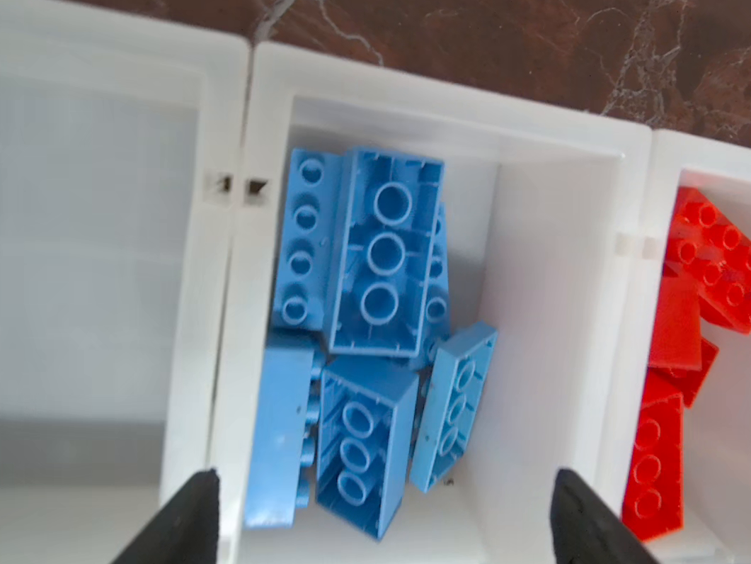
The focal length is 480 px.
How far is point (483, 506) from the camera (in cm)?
20.0
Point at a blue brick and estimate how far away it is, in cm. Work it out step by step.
Pixel: (294, 361)
Edges: (274, 526), (297, 333)
Size in pixels = √((297 − 274)² + (526 − 333)²) = 194 px
True size ≈ 6.7 cm
Depth = focal length × true size / size in pixels = 480 × 6.7 / 194 = 16.6 cm
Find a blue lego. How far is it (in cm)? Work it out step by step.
Pixel: (464, 356)
Edges: (430, 488), (471, 326)
Size in pixels = √((471 − 430)² + (488 − 326)²) = 167 px
True size ≈ 6.6 cm
Depth = focal length × true size / size in pixels = 480 × 6.6 / 167 = 19.0 cm
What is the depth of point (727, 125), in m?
0.25
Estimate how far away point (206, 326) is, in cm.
12.1
